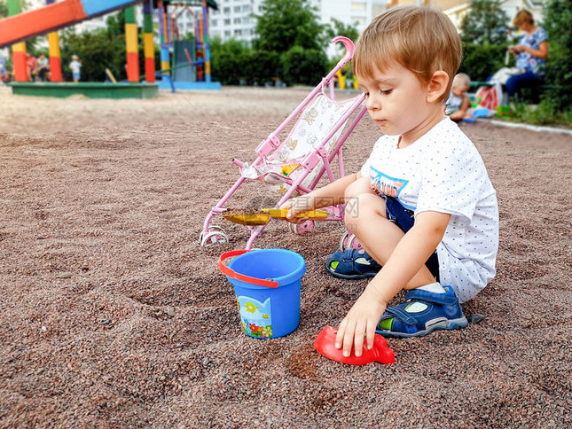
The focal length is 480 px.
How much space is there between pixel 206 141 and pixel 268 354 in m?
3.64

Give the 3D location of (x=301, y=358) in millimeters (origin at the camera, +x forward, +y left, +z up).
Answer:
(1393, -47, -420)

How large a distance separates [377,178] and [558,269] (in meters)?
1.01

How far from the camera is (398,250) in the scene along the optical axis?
1335mm

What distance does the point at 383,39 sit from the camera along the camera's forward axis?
4.59 feet

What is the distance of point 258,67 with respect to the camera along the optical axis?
23275 millimetres

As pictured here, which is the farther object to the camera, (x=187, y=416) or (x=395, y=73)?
(x=395, y=73)

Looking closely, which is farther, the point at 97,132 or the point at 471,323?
the point at 97,132

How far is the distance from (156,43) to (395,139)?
34632 mm

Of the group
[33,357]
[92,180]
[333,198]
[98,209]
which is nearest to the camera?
[33,357]

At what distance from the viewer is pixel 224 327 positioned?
1.59m

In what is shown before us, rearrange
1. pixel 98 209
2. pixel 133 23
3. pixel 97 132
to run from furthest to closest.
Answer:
pixel 133 23 > pixel 97 132 > pixel 98 209

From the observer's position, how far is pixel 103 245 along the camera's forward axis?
7.43 ft

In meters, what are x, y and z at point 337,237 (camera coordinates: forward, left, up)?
(2.49, -0.27, -0.12)

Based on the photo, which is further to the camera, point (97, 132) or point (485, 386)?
point (97, 132)

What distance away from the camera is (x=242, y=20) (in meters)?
61.9

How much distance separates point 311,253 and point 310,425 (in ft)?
3.84

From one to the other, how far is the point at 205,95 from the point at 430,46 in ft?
39.4

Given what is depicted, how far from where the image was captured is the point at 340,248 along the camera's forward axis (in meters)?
2.23

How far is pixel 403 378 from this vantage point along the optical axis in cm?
130

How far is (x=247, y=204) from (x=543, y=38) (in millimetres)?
5661

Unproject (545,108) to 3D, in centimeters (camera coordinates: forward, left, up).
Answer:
(655, -362, 148)

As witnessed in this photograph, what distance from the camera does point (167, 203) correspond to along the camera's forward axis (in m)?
3.00
